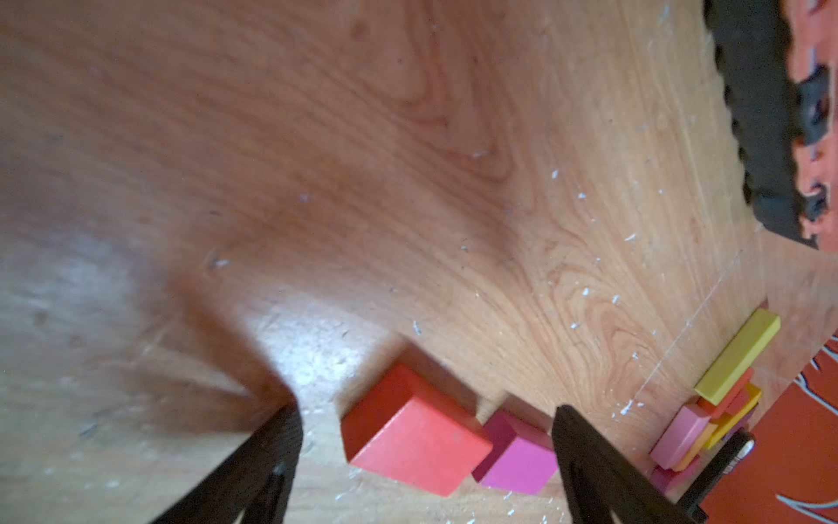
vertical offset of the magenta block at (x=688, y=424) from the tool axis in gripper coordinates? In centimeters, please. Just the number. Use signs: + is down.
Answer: 16.6
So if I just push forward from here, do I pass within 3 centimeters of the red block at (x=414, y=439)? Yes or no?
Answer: yes
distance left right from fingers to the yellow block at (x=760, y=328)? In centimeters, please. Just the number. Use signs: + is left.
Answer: -29.5
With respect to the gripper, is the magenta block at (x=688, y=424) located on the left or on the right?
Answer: right
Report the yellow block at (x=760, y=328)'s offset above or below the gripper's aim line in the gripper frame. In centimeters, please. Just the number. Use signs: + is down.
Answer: 8.3
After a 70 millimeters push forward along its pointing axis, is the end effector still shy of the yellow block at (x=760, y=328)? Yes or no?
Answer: yes
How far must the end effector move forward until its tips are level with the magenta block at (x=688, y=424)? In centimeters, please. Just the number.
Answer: 11.2
